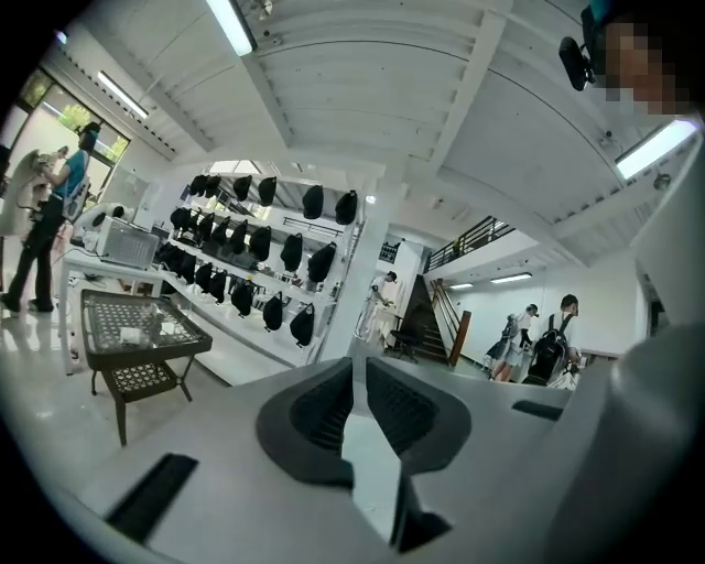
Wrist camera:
Query: how far is point (x=497, y=267) from point (x=288, y=262) in real life
[A] 210 cm [B] 432 cm [C] 1829 cm [D] 889 cm
Result: B
Query: Not the pixel distance, the real one: how far is point (x=492, y=308) from point (x=438, y=361)?
[A] 237 cm [B] 344 cm
Result: A
Query: Estimate depth: point (x=492, y=308).
[A] 617 cm [B] 383 cm
Result: B
Query: So which is further, point (x=502, y=250) or point (x=392, y=248)?
[A] point (x=502, y=250) [B] point (x=392, y=248)
Result: B
Query: Does point (x=497, y=267) lie farther from the camera than point (x=288, y=262)?
[A] No [B] Yes
Result: B
Query: which is nearer, point (x=438, y=361) or point (x=444, y=167)
[A] point (x=444, y=167) [B] point (x=438, y=361)
Result: A
